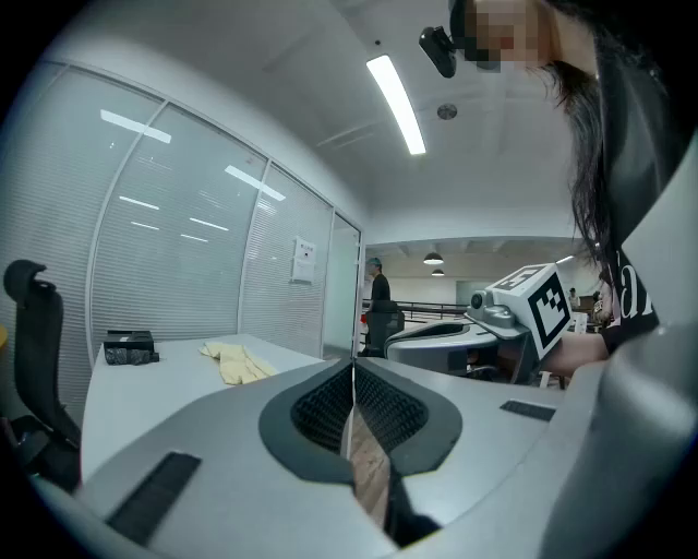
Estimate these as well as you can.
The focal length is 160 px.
> What's the distance to the spot at pixel (232, 217) from the camera position? A rough figure will do. Spell it out.
four feet
> Please tell me whether the spot at pixel (274, 213) or the spot at pixel (497, 239) is farther from the camera.
the spot at pixel (497, 239)
> Of the spot at pixel (436, 224) and the spot at pixel (250, 285), which sits deeper in the scene?
the spot at pixel (436, 224)
> Estimate the distance that separates the spot at pixel (250, 285) and the spot at pixel (232, 217). A rough figure will do. Spell it out.
two feet
